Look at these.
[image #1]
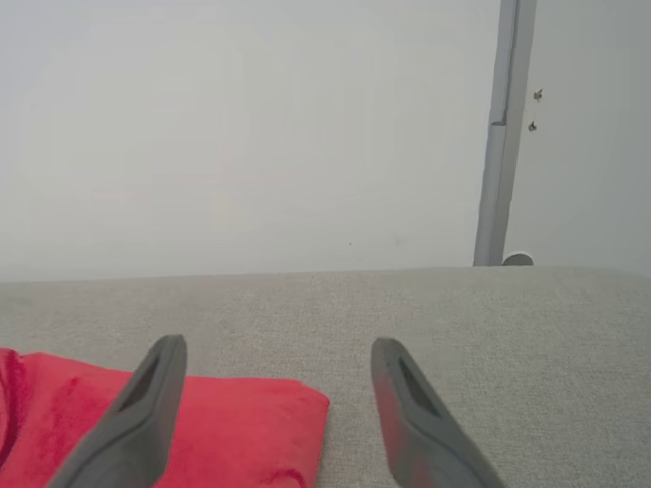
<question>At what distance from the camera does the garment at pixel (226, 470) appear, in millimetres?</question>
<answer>I'd estimate 217 mm.</answer>
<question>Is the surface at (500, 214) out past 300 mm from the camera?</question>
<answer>yes</answer>
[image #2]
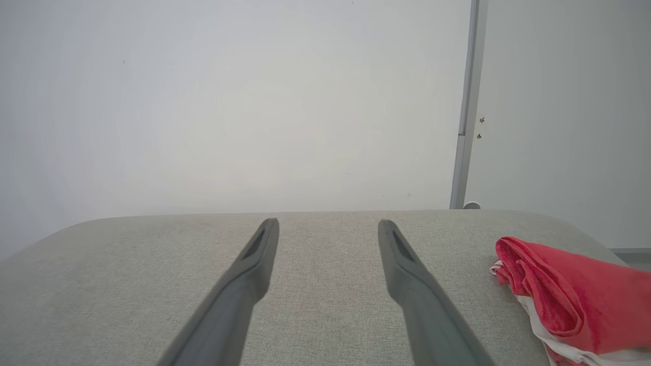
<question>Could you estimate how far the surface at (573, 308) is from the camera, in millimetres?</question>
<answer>About 195 mm from the camera.</answer>
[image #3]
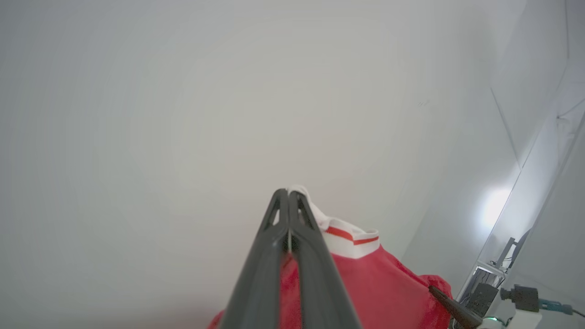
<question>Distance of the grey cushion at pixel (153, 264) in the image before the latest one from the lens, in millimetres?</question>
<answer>Roughly 355 mm from the viewpoint.</answer>
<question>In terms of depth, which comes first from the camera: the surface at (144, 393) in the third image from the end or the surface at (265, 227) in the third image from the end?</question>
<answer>It's the surface at (144, 393) in the third image from the end.</answer>
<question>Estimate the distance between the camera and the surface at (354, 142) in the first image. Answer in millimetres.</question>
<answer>Estimated at 599 mm.</answer>
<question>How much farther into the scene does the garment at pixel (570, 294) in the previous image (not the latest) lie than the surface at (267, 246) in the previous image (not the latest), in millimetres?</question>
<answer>Close to 109 mm.</answer>
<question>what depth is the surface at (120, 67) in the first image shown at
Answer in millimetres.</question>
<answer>Maybe 552 mm.</answer>
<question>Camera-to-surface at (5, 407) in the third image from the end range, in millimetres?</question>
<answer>The camera is 228 mm from the surface at (5, 407) in the third image from the end.</answer>
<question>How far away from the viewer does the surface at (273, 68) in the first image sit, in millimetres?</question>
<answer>Approximately 557 mm.</answer>
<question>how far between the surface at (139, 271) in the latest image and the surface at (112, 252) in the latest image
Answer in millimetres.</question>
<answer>Around 38 mm.</answer>
